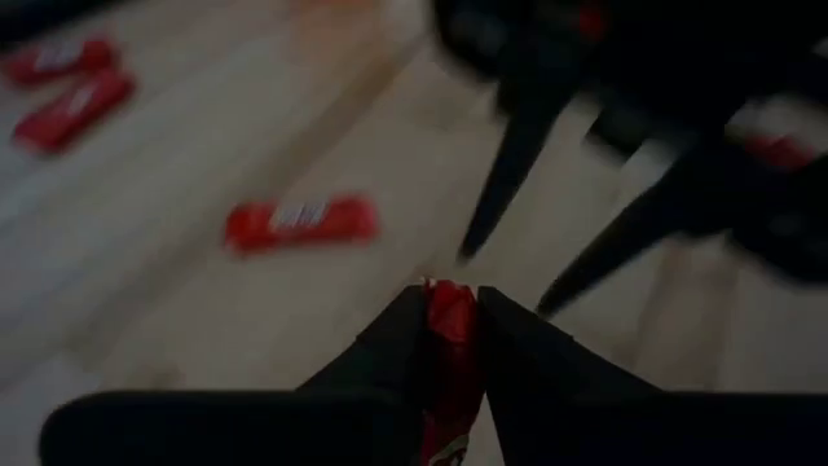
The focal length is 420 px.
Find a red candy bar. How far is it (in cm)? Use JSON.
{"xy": [47, 130], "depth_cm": 28.8}
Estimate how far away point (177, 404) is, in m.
0.035
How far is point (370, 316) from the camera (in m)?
0.248
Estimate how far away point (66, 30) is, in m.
0.361
